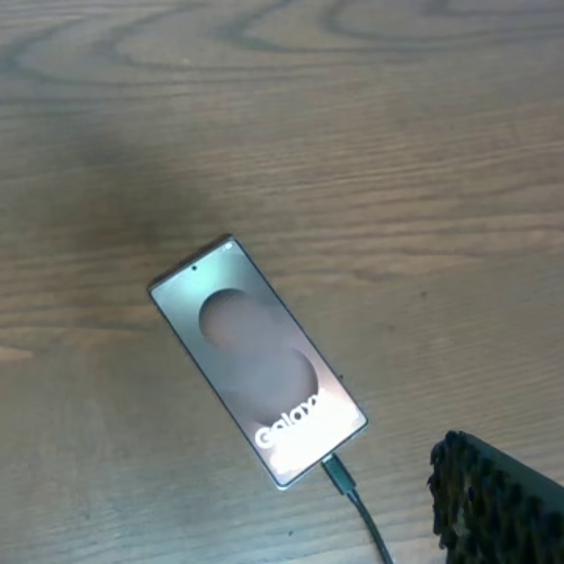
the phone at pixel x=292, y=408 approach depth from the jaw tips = 20.0cm
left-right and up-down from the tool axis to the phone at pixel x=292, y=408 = right by 5.7cm, down by 15.5cm
